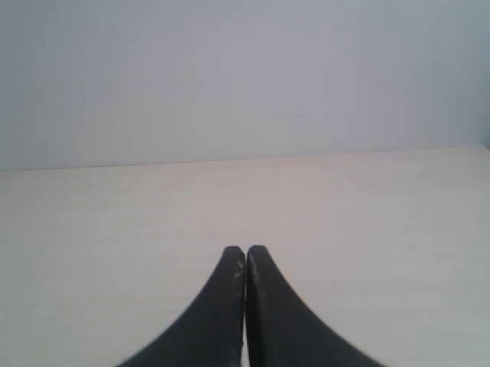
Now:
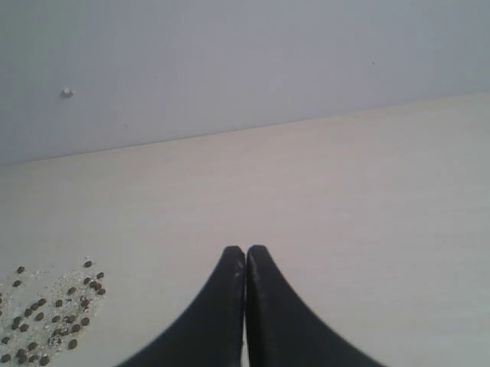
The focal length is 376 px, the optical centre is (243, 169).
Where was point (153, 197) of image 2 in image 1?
[62, 227]
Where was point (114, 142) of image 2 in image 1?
[26, 164]
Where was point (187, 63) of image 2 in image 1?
[116, 92]
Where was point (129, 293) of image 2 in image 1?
[21, 334]
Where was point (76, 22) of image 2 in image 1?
[0, 36]
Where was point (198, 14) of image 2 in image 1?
[133, 47]
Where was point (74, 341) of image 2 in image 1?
out of view
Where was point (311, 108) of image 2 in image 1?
[237, 150]
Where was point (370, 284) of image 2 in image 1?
hidden
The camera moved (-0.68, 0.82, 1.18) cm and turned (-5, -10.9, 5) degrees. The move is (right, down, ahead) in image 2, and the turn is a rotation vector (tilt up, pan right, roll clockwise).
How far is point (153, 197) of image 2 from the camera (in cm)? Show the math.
Same point in image 1: (62, 227)
Lens distortion: small
Without the rotation = (62, 227) rotated by (5, 10.9, -5) degrees = (149, 202)
Shift in y = 202 - 197 = 5 px, too small to triangulate
Depth ≈ 55.9 cm
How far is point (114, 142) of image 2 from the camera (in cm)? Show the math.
Same point in image 1: (26, 164)
Lens distortion: small
Without the rotation = (26, 164) rotated by (5, 10.9, -5) degrees = (111, 147)
Shift in y = 147 - 142 = 5 px, too small to triangulate
Depth ≈ 76.4 cm
